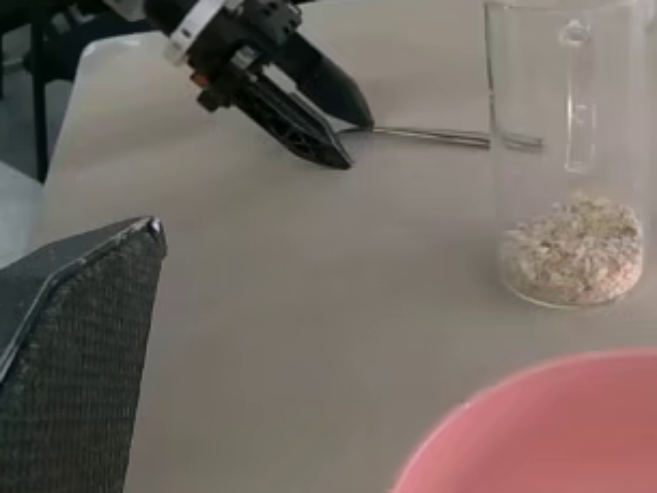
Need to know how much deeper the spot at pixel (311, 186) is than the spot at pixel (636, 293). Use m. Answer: Roughly 0.115 m
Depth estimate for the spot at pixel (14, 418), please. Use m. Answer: Roughly 0.066 m
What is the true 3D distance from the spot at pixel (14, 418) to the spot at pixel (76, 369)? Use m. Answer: Roughly 0.010 m
